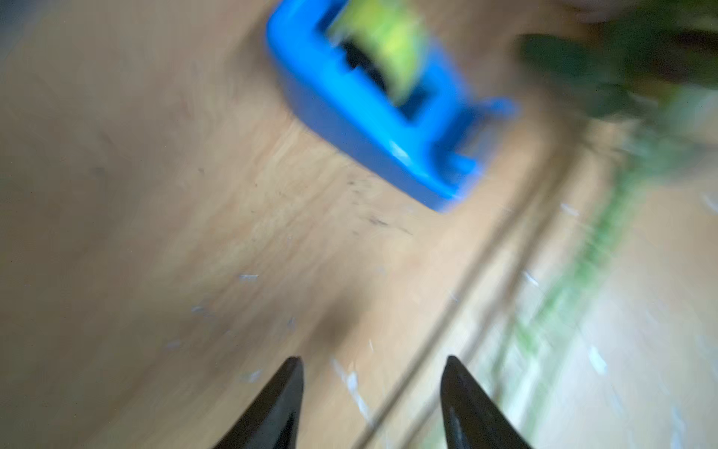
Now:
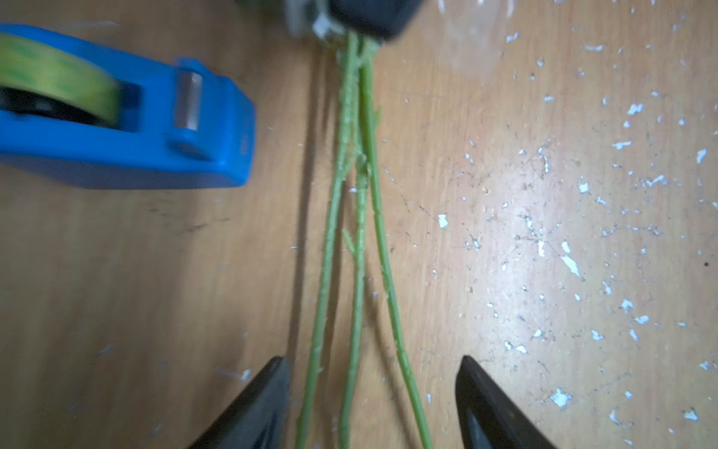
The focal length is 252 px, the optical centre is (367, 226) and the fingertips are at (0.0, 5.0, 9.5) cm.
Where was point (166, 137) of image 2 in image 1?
[438, 150]
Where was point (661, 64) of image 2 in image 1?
out of view
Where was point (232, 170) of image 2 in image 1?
[452, 203]
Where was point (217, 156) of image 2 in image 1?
[461, 191]
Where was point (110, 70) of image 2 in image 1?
[428, 64]
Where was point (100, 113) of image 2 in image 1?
[402, 94]
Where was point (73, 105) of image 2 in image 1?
[391, 77]
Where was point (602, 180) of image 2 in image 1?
out of view
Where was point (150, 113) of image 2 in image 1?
[431, 118]
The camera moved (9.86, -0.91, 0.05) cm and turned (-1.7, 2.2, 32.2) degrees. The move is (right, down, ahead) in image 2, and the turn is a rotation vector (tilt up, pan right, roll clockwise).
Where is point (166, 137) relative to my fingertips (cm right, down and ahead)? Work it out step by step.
Same point in image 1: (438, 150)
Lens distortion: small
Without the rotation = (438, 150) rotated by (1.7, -2.2, -32.2) degrees = (375, 119)
Parallax in x = 375 - 166 = 209 px
Pixels from centre = 375 - 367 = 8 px
Depth = (focal length * move right - pixels from centre * move ahead) / parallax = (252 * 9.86 - 8 * 0.05) / 209 = (2484.72 - 0.4) / 209 = 2484.32 / 209 = 11.9 cm
Right of the camera ~ -9.6 cm
Down from the camera ~ -4.0 cm
From the fingertips = (right, down, depth) - fingertips = (-9.6, -4.0, 11.9) - (0.0, 5.0, 9.5) = (-9.6, -9.0, 2.4) cm
Would closing now pinch that exact spot? no
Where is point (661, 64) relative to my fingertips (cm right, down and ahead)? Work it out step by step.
Same point in image 1: out of view, so can't triangulate
Depth by eye ~ 16.8 cm
Right of the camera ~ 19.7 cm
Down from the camera ~ -10.2 cm
From the fingertips = (right, down, depth) - fingertips = (19.7, -10.2, 16.8) - (0.0, 5.0, 9.5) = (19.7, -15.2, 7.3) cm
Would closing now pinch that exact spot? no
